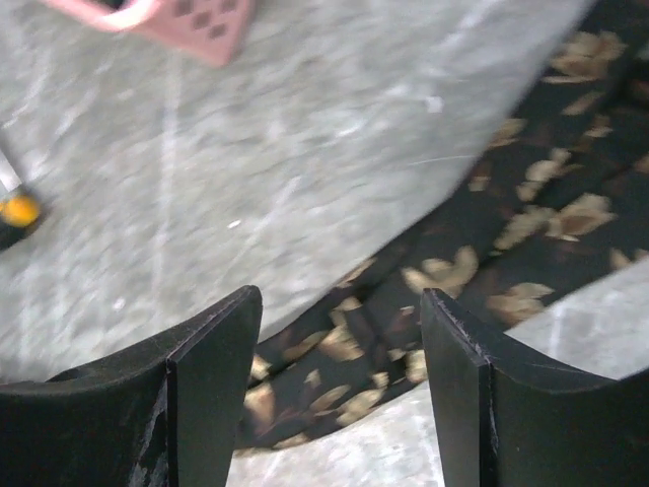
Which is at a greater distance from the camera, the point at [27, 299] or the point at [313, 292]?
point at [27, 299]
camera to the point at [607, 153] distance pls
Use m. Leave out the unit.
0.190
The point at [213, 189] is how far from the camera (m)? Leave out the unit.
0.262
